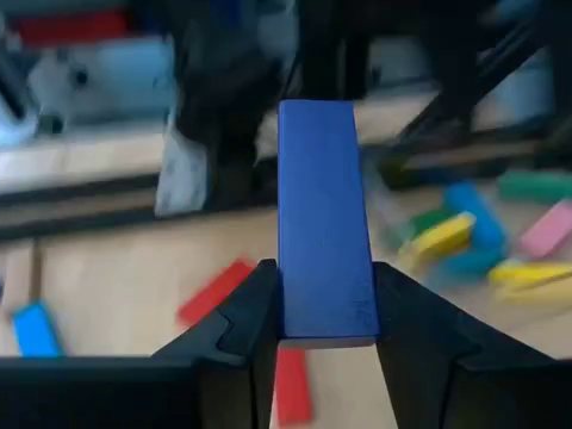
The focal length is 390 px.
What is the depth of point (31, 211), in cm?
42.7
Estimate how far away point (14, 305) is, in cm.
33.3
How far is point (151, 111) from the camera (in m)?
2.169
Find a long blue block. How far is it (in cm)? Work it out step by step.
Pixel: (324, 248)
Edge pixels: (278, 225), (366, 220)
Size in the image = √((366 - 278)² + (225 - 220)²) = 88 px
True size ≈ 2.4 cm
Depth = focal length · true size / size in the image = 390 · 2.4 / 88 = 10.6 cm
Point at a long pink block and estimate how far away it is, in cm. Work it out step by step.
Pixel: (560, 221)
Edge pixels: (542, 217), (564, 239)
Size in the image = √((564 - 542)² + (239 - 217)²) = 31 px
True size ≈ 2.6 cm
Depth = focal length · true size / size in the image = 390 · 2.6 / 31 = 32.7 cm
